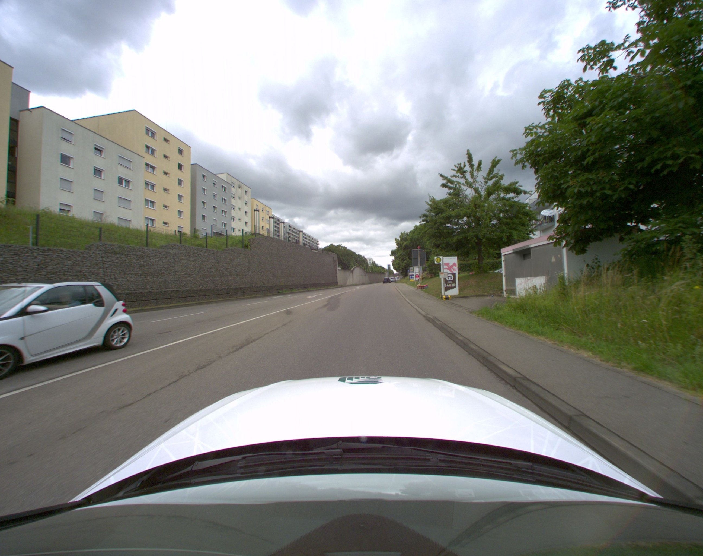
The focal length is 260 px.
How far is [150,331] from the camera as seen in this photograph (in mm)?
7771

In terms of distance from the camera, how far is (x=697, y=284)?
449 centimetres

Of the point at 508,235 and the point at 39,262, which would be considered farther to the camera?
the point at 508,235

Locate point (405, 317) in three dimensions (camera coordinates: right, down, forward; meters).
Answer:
(1.82, 1.49, 9.67)

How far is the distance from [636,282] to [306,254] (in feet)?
115

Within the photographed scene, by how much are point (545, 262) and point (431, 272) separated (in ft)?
72.8

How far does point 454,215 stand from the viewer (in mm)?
17584

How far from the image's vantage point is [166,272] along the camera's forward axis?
15892 mm

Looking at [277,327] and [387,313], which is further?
[387,313]

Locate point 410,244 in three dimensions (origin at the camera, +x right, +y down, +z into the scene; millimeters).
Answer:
(13617, -8056, 66389)

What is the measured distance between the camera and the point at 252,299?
21.5m

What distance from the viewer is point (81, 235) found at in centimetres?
1422

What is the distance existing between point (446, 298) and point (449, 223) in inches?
253

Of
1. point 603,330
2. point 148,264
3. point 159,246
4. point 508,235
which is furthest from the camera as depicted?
point 508,235

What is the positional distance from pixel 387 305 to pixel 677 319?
33.5ft

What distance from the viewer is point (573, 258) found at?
9.64 m

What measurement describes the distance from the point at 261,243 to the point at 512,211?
22468 millimetres

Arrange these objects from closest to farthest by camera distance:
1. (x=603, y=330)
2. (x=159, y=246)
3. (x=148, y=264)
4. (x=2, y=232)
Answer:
1. (x=603, y=330)
2. (x=2, y=232)
3. (x=148, y=264)
4. (x=159, y=246)

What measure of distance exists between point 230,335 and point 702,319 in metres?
8.97

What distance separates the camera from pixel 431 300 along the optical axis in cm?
1461

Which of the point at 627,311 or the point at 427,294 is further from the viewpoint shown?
the point at 427,294

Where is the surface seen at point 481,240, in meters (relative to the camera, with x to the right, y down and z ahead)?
(8.96, -2.52, 18.81)

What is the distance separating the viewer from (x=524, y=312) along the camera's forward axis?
24.3 feet
